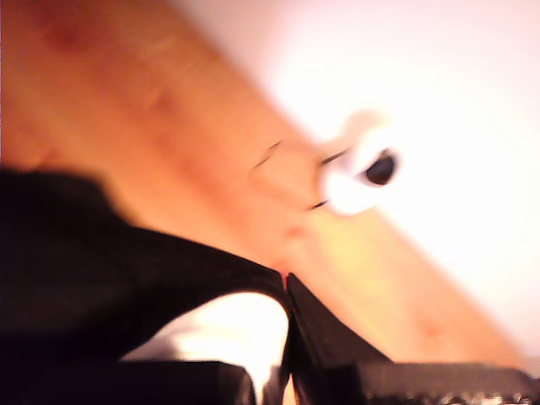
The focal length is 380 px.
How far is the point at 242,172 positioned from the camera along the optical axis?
19.55 inches

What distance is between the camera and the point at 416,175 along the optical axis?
0.53 metres

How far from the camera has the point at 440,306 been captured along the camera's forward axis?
0.52 m

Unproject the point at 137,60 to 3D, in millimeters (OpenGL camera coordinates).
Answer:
(-187, 195, -527)

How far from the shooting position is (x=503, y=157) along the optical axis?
1.509 feet

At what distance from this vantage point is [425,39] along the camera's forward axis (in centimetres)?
45.4

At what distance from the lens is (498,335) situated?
1.780 ft

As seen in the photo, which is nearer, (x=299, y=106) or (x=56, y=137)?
(x=56, y=137)

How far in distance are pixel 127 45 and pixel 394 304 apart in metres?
0.50

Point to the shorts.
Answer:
(100, 254)

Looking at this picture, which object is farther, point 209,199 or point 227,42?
point 227,42

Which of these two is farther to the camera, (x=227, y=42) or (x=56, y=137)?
(x=227, y=42)

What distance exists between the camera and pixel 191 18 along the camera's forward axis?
2.102 feet

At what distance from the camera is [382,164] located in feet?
1.60

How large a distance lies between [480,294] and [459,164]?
200 mm

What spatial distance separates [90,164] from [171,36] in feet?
0.94

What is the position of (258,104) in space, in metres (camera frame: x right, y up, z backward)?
(-0.025, 0.152, -0.592)

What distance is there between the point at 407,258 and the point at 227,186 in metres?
0.28
